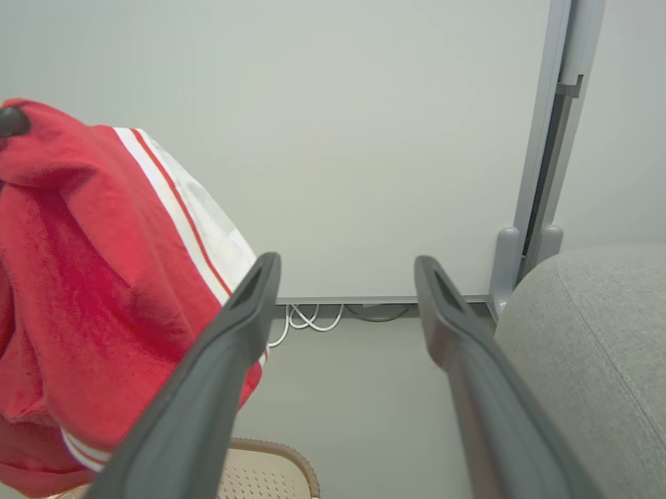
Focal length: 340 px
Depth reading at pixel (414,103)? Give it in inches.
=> 20.8 inches
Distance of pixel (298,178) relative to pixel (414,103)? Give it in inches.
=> 9.2 inches
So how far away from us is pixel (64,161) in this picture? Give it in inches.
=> 5.1 inches
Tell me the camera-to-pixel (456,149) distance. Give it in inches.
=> 22.0 inches
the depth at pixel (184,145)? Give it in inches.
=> 24.0 inches
